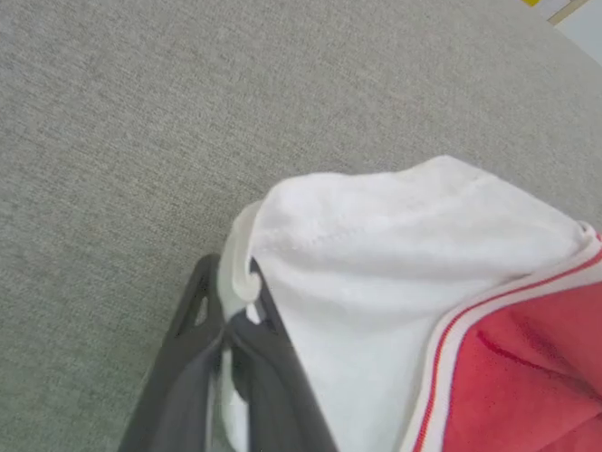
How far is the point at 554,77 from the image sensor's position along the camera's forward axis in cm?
33.9

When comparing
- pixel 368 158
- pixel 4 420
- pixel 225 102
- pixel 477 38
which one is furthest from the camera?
pixel 477 38

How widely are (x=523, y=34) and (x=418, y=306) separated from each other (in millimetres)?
257

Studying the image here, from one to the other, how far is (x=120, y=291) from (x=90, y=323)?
0.044 feet

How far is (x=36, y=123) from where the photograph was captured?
132 millimetres

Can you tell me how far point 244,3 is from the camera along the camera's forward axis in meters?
0.200

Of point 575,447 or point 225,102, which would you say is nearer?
point 225,102

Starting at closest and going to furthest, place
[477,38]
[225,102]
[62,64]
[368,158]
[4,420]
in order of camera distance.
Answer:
1. [4,420]
2. [62,64]
3. [225,102]
4. [368,158]
5. [477,38]

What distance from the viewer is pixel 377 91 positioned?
0.729 ft

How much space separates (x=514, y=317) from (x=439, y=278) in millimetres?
49

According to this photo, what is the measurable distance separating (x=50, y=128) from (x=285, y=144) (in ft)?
0.293

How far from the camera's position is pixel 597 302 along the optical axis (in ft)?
0.664

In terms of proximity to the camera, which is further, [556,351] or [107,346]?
[556,351]

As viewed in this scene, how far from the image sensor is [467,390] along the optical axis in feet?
0.631

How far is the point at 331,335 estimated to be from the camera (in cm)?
15.9

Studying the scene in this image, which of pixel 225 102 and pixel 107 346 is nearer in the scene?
pixel 107 346

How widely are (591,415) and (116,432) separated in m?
0.203

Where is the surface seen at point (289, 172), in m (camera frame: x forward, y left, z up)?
(0.178, 0.005, 0.021)

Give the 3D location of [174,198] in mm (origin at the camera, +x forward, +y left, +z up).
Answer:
(149, 44, 10)

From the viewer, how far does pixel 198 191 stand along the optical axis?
0.508 feet

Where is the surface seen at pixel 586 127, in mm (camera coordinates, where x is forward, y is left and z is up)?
(329, -185, 65)

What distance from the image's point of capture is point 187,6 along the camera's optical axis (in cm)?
18.1

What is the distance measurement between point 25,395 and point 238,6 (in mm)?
176
